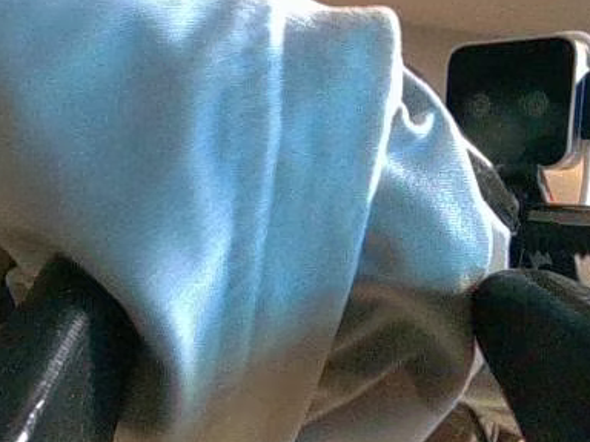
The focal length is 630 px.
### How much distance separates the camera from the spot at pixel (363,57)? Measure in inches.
I'd say 3.6 inches.

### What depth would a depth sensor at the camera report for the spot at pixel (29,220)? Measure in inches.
The camera is 2.9 inches from the spot at pixel (29,220).

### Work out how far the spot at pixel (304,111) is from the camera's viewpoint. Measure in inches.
I'd estimate 3.4 inches.

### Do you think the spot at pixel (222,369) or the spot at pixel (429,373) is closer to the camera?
The spot at pixel (222,369) is closer.

